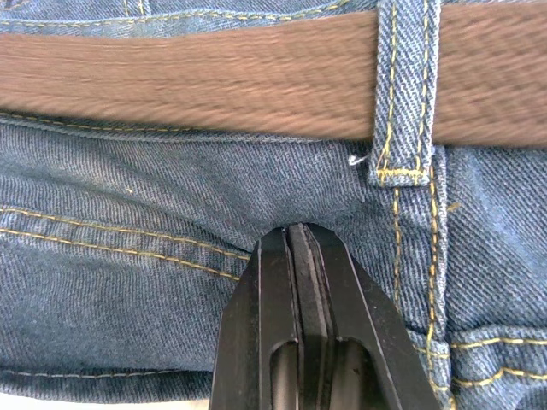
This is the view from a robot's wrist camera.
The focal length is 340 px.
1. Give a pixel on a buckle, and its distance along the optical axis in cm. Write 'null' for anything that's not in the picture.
null
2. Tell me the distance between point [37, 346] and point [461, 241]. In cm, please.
approximately 12.3 cm
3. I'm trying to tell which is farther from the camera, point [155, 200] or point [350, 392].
point [155, 200]
